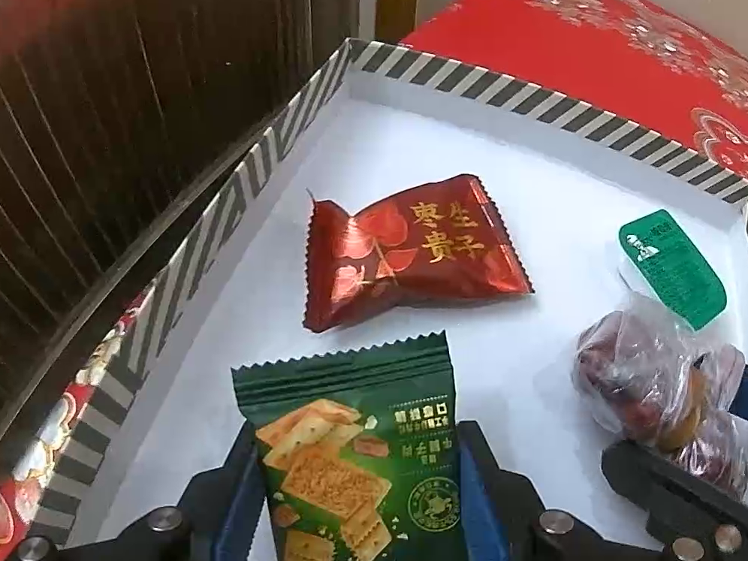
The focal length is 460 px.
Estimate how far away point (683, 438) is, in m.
0.098
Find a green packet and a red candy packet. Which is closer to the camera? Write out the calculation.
Green packet: at (353, 430), depth ≈ 10.3 cm
Red candy packet: at (428, 243), depth ≈ 14.9 cm
Comparison: 10.3 < 14.9
Closer to the camera: green packet
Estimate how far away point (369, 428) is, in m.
0.103
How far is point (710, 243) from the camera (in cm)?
18.3
